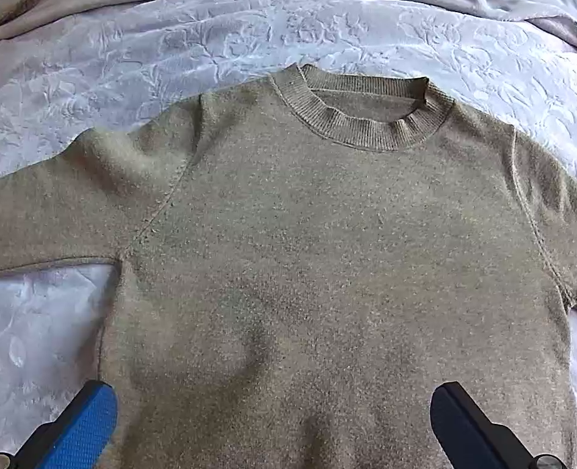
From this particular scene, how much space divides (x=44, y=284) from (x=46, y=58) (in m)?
0.357

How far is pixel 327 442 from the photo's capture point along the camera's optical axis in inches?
9.31

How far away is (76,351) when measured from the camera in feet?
0.912

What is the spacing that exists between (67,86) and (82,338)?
1.081 ft

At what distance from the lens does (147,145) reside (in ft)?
1.134

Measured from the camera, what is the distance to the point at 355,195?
32.2 cm

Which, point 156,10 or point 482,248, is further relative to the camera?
point 156,10

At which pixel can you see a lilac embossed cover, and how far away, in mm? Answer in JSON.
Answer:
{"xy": [329, 34], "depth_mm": 386}

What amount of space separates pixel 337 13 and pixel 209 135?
0.226 m

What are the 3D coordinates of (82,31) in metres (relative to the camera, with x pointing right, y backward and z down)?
(-0.303, -0.444, -0.318)

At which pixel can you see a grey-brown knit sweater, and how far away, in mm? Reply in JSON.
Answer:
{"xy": [329, 284], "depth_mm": 292}

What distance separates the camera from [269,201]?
0.321m

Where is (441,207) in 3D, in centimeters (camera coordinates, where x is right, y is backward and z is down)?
(13.4, -30.8, -2.5)

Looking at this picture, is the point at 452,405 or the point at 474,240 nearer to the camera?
the point at 452,405

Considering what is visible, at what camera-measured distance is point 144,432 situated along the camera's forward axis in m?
0.236

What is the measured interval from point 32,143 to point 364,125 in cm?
37.9

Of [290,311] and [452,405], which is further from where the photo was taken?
[290,311]

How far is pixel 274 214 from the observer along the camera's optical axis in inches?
12.48

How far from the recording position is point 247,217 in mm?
315
